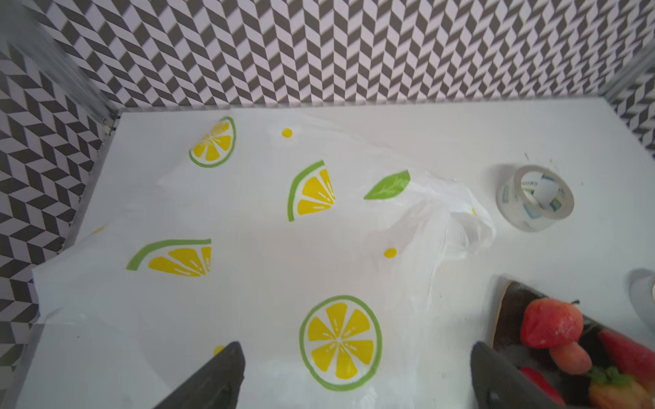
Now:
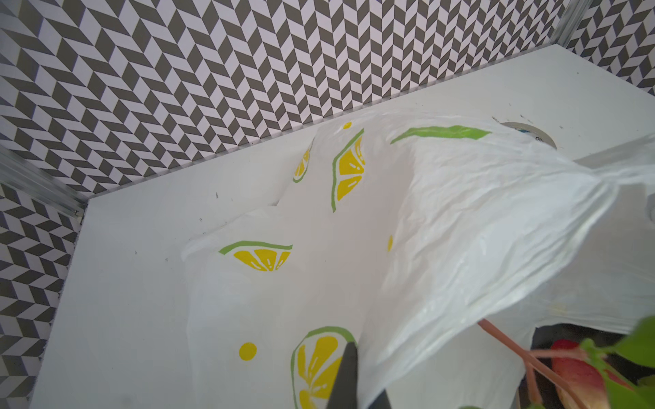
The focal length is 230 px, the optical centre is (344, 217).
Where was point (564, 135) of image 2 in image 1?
[582, 192]
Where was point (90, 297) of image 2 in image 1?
[115, 211]
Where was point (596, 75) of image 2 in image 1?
[628, 142]
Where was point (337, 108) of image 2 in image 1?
[381, 95]
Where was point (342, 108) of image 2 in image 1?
[386, 97]
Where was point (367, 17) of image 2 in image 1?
[441, 14]
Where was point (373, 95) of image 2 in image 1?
[419, 93]
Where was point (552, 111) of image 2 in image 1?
[578, 165]
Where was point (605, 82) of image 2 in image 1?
[634, 152]
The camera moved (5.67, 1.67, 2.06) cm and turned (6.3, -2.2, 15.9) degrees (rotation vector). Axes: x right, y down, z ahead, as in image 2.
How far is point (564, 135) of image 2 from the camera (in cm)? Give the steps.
Match in image 1: (582, 192)
Lens distortion: small
Corrected for the turn = (582, 192) rotated by (-6.3, 2.2, -15.9) degrees = (582, 150)
Parallax in x = 582 - 564 = 18 px
Pixels from centre = 582 - 344 = 238 px
Depth = (focal length * move right - pixels from centre * move ahead) / parallax = (230 * 5.67 - 238 * 2.06) / 18 = (1304.1 - 490.28) / 18 = 813.82 / 18 = 45.2 cm
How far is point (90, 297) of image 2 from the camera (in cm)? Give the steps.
Match in image 1: (115, 211)
Lens distortion: small
Corrected for the turn = (115, 211) rotated by (-6.3, 2.2, -15.9) degrees = (138, 297)
Parallax in x = 138 - 90 = 48 px
Pixels from centre = 138 - 344 = -206 px
Depth = (focal length * move right - pixels from centre * move ahead) / parallax = (230 * 5.67 - (-206) * 2.06) / 48 = (1304.1 - (-424.36)) / 48 = 1728.46 / 48 = 36.0 cm
